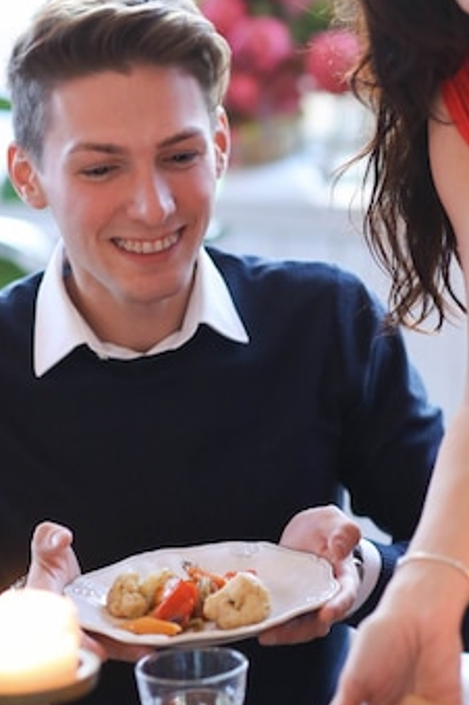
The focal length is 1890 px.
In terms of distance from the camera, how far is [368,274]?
3811 millimetres

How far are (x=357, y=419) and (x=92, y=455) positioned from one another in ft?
1.10

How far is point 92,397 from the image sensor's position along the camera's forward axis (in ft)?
7.42

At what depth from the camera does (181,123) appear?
86.6 inches

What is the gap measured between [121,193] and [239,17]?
1.90m

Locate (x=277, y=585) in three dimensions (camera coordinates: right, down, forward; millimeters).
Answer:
(45, 246, 1993)

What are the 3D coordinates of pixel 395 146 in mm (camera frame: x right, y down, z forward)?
(182, -234, 2142)

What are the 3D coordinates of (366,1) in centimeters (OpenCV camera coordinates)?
(15, -39, 211)

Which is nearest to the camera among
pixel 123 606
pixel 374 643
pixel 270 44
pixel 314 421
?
pixel 374 643

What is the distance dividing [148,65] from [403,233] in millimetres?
358

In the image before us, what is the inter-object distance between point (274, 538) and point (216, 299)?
11.7 inches

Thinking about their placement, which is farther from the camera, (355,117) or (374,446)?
(355,117)

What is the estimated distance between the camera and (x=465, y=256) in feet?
6.70

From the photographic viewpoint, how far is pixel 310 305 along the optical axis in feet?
7.71

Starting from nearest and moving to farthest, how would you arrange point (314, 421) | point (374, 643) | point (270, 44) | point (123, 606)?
point (374, 643) < point (123, 606) < point (314, 421) < point (270, 44)

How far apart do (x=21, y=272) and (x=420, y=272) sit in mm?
1390

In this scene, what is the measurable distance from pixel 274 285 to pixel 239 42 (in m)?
1.67

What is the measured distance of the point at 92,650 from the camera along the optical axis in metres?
1.67

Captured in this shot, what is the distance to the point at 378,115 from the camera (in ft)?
7.04

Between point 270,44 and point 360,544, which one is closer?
point 360,544

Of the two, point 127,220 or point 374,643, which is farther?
point 127,220

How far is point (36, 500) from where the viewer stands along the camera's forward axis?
88.1 inches

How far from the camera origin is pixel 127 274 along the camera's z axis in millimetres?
2195
